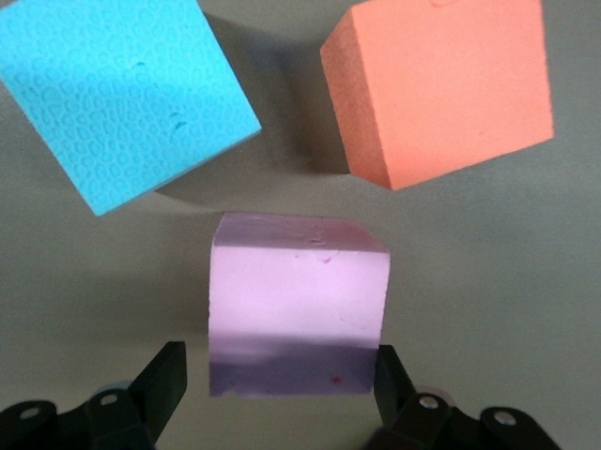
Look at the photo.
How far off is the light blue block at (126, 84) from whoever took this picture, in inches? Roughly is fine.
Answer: approximately 4 in
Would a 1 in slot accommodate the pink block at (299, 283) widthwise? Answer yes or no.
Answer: no
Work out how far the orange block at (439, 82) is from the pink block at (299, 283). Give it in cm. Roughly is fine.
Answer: approximately 8 cm
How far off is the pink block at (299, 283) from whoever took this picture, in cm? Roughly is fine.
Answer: approximately 13 cm
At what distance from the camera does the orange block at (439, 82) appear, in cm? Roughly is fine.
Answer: approximately 12 cm
